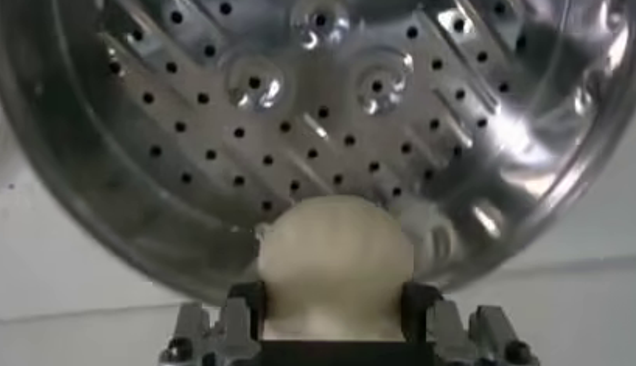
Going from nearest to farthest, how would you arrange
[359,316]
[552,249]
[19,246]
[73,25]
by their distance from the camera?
[359,316], [73,25], [19,246], [552,249]

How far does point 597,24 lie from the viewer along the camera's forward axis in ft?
0.82

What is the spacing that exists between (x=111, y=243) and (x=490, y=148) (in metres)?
0.21

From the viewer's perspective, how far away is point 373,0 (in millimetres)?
273

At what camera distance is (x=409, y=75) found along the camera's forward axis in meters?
0.29

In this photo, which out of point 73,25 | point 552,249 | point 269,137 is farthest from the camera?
point 552,249

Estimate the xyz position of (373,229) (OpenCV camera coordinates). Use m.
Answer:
(0.025, 0.021, 0.230)

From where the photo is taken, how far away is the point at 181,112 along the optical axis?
11.43 inches

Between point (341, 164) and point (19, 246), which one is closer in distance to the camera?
point (341, 164)

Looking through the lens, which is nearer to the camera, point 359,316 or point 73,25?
point 359,316

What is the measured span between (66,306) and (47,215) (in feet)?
0.34

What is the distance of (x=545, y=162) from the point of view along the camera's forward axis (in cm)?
27.1

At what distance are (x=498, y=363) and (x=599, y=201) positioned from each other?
0.45m

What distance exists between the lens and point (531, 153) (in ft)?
0.92

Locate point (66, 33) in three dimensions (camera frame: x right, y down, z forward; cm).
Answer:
(-12.7, -7.5, 25.1)

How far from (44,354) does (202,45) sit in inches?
14.97

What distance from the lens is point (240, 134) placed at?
11.88 inches

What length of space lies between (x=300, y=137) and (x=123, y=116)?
10.2cm

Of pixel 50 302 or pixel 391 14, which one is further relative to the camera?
pixel 50 302

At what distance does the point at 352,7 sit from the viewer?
27.3 cm

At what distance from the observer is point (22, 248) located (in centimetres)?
48.5

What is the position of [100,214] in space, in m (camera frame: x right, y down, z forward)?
(-0.104, 0.015, 0.241)

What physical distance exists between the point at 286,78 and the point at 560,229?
0.39 meters
